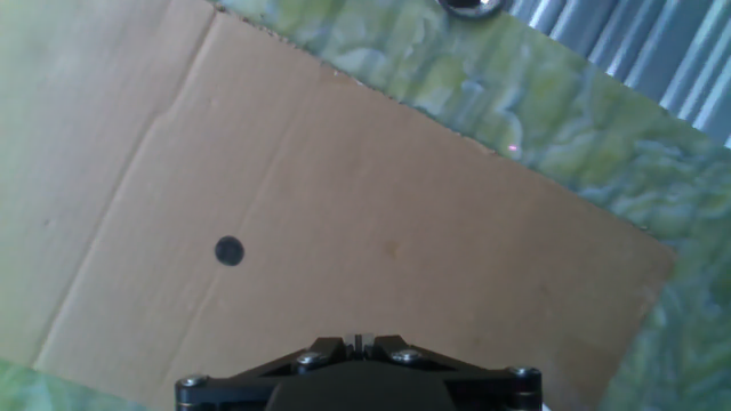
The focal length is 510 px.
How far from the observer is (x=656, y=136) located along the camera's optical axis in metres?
0.447

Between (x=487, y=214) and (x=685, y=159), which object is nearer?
(x=487, y=214)

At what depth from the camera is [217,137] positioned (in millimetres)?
369

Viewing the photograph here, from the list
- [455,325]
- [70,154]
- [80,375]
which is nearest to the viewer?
[70,154]

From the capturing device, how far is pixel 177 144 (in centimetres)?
36.4

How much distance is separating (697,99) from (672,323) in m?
0.204

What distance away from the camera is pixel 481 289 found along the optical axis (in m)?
0.431

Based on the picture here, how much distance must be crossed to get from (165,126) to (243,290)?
132 millimetres

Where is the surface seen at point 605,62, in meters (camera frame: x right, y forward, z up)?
(0.195, 0.427, 0.114)

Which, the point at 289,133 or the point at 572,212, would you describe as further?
the point at 572,212

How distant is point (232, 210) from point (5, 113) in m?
0.158

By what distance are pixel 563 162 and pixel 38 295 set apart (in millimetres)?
412

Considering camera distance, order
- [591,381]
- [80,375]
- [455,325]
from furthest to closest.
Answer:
[591,381] > [455,325] > [80,375]

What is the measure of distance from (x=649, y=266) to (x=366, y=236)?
0.852 ft

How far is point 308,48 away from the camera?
37.6cm

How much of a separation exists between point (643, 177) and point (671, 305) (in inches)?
4.95

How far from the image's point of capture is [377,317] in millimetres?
416

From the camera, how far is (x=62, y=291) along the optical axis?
36.4cm

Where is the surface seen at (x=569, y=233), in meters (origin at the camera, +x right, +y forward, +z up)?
(0.170, 0.439, -0.028)

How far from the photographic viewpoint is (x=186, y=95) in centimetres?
36.0

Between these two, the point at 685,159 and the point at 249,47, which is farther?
the point at 685,159

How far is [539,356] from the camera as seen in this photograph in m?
0.452

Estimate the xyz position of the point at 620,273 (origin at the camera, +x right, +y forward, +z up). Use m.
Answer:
(0.222, 0.456, -0.064)
